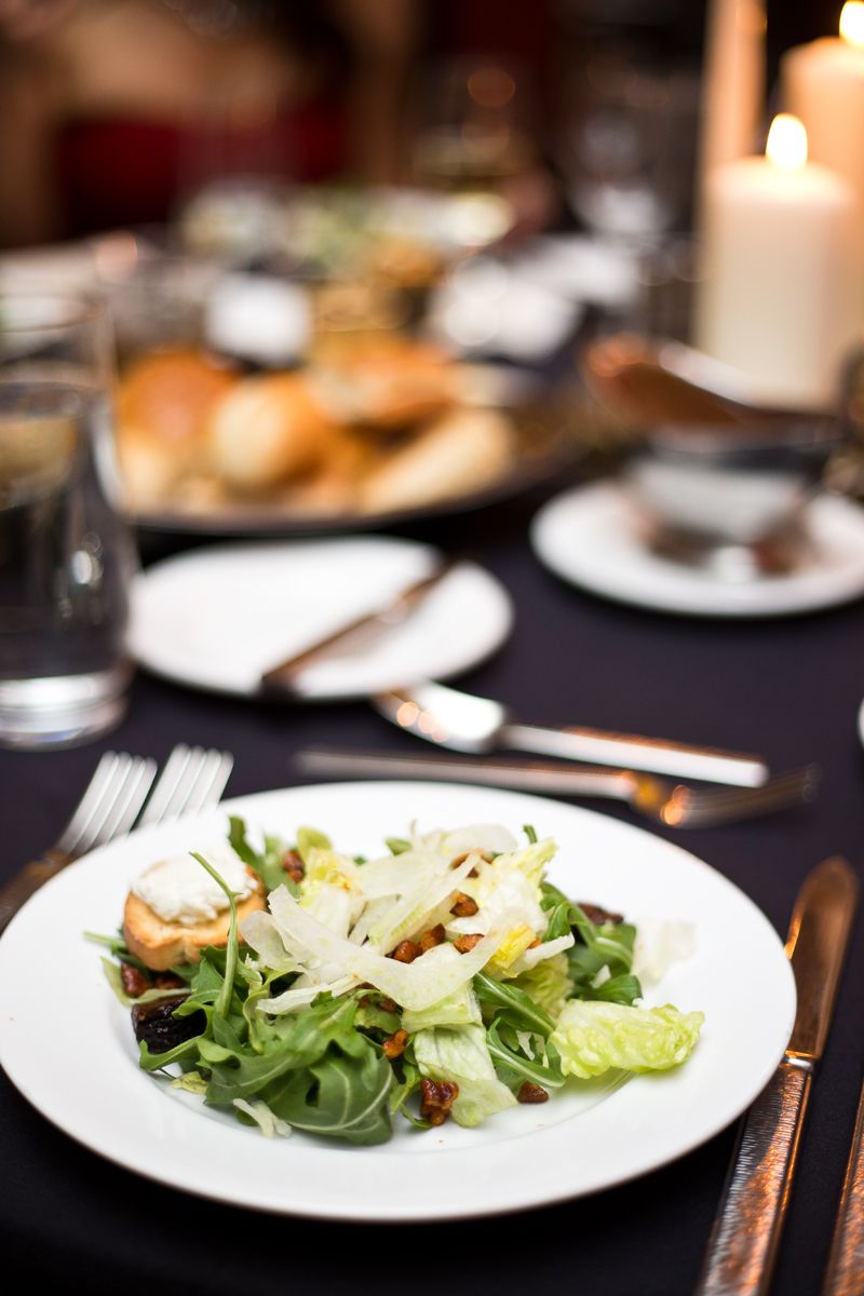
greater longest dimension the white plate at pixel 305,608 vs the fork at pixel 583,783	the fork
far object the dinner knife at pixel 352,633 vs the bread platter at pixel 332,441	the bread platter
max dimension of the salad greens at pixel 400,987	17.7cm
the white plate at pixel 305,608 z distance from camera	97.7cm
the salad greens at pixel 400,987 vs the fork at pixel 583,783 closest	the salad greens
